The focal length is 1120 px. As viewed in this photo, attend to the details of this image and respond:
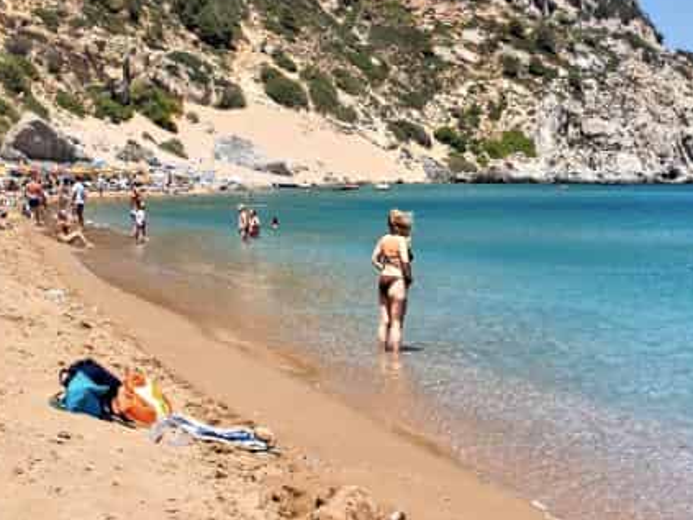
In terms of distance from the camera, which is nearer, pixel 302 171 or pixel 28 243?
pixel 28 243

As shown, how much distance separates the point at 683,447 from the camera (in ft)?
31.6

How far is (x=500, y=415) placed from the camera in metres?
11.1

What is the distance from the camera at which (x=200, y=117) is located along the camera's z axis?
77.0m

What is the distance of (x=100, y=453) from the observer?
760cm

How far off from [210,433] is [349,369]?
496 cm

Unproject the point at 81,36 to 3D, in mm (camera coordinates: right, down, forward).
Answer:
(-16453, -14084, 73129)

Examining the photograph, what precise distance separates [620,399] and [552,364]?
7.20ft

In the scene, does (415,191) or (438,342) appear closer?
(438,342)

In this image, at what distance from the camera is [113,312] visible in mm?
16510

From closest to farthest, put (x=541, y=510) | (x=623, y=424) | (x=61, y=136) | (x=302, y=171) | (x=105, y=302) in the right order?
(x=541, y=510), (x=623, y=424), (x=105, y=302), (x=61, y=136), (x=302, y=171)

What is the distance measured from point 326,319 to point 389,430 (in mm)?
8015

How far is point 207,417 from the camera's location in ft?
31.1

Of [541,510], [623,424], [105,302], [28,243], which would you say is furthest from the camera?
[28,243]

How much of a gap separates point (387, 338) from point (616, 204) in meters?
57.1

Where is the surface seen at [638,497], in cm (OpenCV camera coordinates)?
(216, 177, 822)

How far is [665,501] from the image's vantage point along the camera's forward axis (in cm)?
810

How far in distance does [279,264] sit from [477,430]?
1693cm

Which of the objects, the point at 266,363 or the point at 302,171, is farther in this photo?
the point at 302,171

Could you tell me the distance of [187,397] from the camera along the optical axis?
33.6 feet

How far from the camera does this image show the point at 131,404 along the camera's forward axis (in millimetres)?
8947

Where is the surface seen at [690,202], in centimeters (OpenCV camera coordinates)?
(2372, -388, 7510)

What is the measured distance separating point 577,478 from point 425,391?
3628mm
